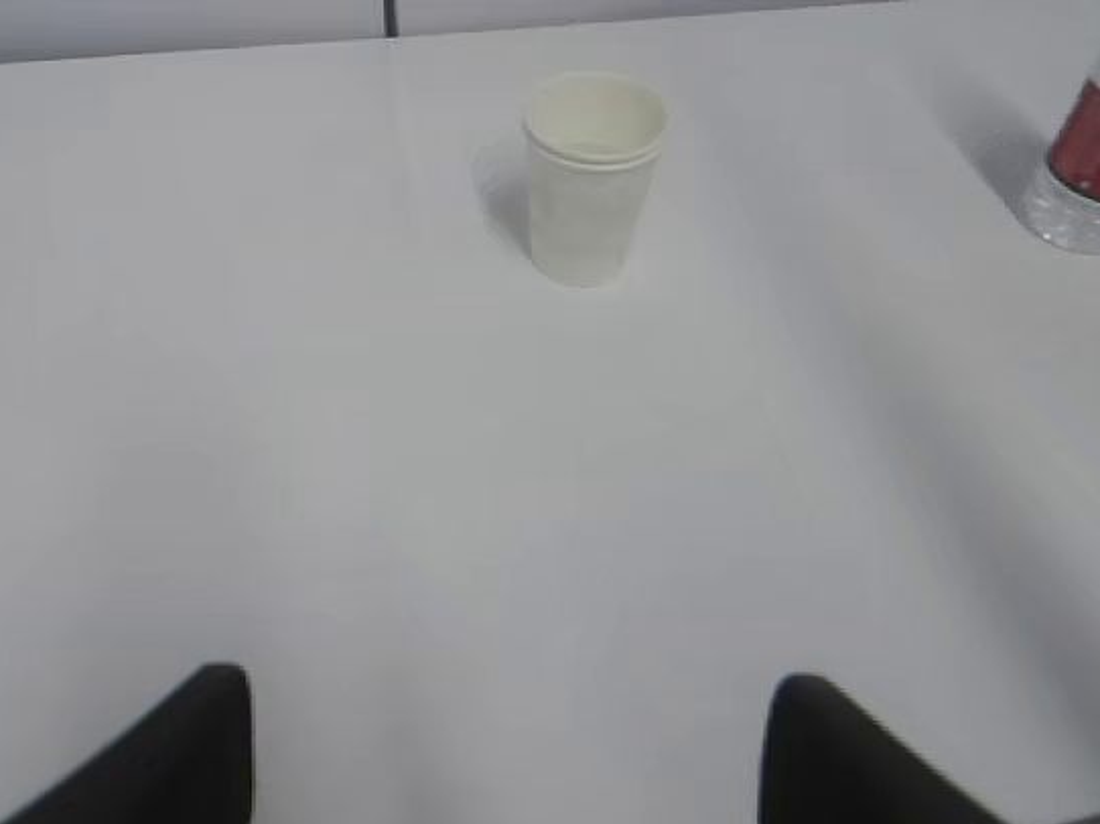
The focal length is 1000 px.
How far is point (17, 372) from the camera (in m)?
0.458
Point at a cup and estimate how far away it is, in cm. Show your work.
Position in the image: (595, 126)
Edge pixels: (552, 276), (608, 74)
Span in the image = √((608 − 552)² + (276 − 74)²) = 210 px
Physical span ≈ 10.1 cm
Distance = focal length × physical span / span in the image = 1000 × 10.1 / 210 = 48.1 cm
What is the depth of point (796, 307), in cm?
50.9
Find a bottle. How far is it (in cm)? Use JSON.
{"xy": [1088, 193], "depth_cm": 52.1}
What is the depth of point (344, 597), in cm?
38.7
